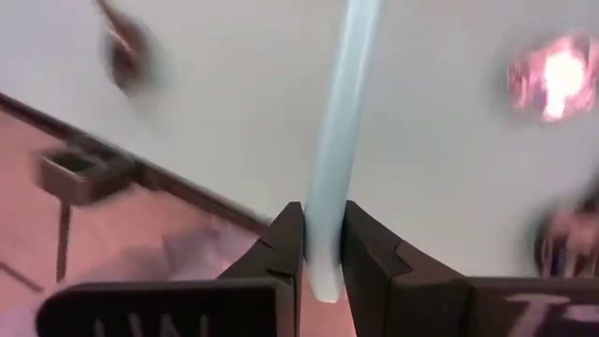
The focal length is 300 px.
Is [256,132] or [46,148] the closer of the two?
[256,132]

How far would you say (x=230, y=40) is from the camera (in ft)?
0.64

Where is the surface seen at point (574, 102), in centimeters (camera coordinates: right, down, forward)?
(13.6, -3.3, 14.9)

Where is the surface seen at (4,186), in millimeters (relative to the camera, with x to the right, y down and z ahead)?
(-310, 19, 316)

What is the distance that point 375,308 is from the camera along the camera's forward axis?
0.07m

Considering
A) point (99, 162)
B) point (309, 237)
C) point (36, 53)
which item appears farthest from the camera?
point (36, 53)

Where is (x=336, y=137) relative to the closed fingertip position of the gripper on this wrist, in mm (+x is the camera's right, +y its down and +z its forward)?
(1, -29, -14)

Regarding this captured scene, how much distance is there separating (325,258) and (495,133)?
0.13m

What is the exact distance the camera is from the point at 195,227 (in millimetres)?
244

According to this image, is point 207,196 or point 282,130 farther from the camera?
point 207,196

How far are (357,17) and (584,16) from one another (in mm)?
129

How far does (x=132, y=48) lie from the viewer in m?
0.21

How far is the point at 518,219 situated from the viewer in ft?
0.56

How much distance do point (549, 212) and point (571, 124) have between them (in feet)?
0.16

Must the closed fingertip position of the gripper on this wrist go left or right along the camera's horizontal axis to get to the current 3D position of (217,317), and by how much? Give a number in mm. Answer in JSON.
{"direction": "left", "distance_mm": 20}

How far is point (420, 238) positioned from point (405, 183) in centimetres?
3.8

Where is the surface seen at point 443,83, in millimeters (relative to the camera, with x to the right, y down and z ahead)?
(79, -47, 167)

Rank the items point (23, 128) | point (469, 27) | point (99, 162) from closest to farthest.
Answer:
point (469, 27)
point (99, 162)
point (23, 128)

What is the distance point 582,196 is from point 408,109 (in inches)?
3.93

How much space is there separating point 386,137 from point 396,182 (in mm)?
29

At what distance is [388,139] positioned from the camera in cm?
18.3

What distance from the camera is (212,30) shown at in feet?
0.64

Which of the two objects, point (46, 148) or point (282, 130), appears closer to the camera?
point (282, 130)

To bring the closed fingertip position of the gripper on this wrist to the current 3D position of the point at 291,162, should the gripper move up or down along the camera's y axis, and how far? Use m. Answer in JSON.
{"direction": "up", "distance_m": 0.023}

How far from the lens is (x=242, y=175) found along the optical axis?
0.715ft

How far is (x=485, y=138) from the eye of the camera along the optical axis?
6.59 inches

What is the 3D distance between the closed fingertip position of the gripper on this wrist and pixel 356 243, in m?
0.03
